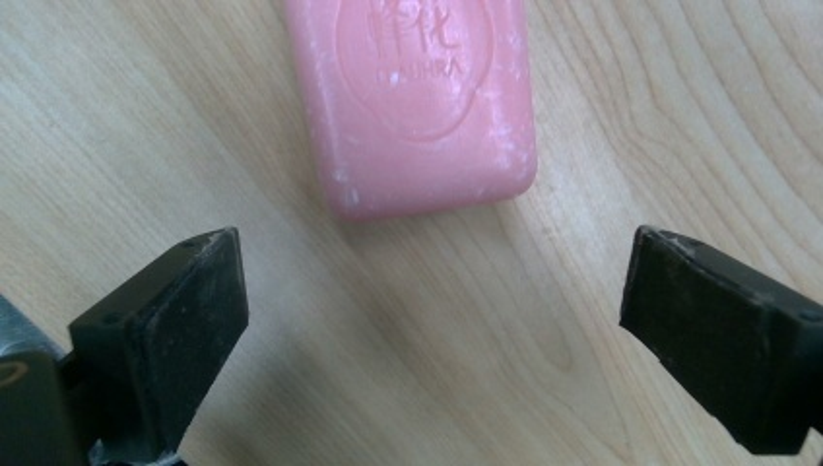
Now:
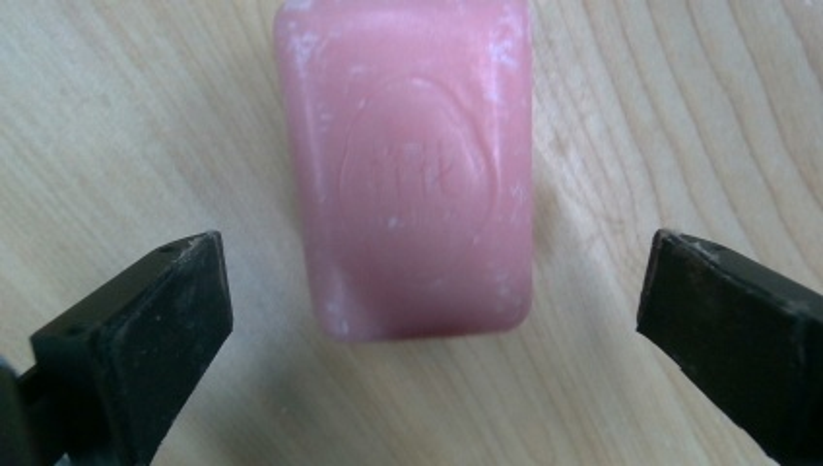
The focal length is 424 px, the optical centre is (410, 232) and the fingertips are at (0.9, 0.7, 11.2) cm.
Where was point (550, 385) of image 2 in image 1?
[560, 280]
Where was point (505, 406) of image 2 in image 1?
[518, 306]
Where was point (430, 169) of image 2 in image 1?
[428, 19]
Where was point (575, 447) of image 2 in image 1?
[591, 345]
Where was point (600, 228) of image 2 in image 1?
[594, 109]
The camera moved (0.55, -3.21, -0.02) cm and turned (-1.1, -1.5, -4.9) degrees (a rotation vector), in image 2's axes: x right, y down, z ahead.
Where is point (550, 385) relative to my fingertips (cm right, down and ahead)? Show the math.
Same point in image 1: (560, 280)
Lens distortion: small
Without the rotation = (560, 280) rotated by (1.1, 1.5, 4.9) degrees = (568, 285)
Parallax in y = 285 - 385 = -100 px
Pixels from centre = 285 - 232 = 53 px
Depth = (focal length × move down - pixels from centre × move ahead) / parallax = (424 × (-3.21) - 53 × (-0.02)) / (-100) = (-1361.04 - (-1.06)) / (-100) = -1359.98 / (-100) = 13.6 cm
Right of the camera = (x - centre x) × depth / focal length = (550 - 410) × 13.6 / 424 = 4.5 cm
Down from the camera = (y - centre y) × depth / focal length = (385 - 232) × 13.6 / 424 = 4.9 cm
From the fingertips = (right, down, depth) - fingertips = (4.5, 4.9, 13.6) - (0.9, 0.7, 11.2) = (3.6, 4.2, 2.4) cm
Between the fingers? no
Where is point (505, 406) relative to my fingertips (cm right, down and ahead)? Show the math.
Same point in image 1: (518, 306)
Lens distortion: small
Without the rotation = (518, 306) rotated by (1.1, 1.5, 4.9) degrees = (523, 308)
Parallax in y = 308 - 406 = -98 px
Pixels from centre = 308 - 232 = 76 px
Depth = (focal length × move down - pixels from centre × move ahead) / parallax = (424 × (-3.21) - 76 × (-0.02)) / (-98) = (-1361.04 - (-1.52)) / (-98) = -1359.52 / (-98) = 13.9 cm
Right of the camera = (x - centre x) × depth / focal length = (505 - 410) × 13.9 / 424 = 3.1 cm
Down from the camera = (y - centre y) × depth / focal length = (406 - 232) × 13.9 / 424 = 5.7 cm
From the fingertips = (right, down, depth) - fingertips = (3.1, 5.7, 13.9) - (0.9, 0.7, 11.2) = (2.2, 5.0, 2.7) cm
Between the fingers? no
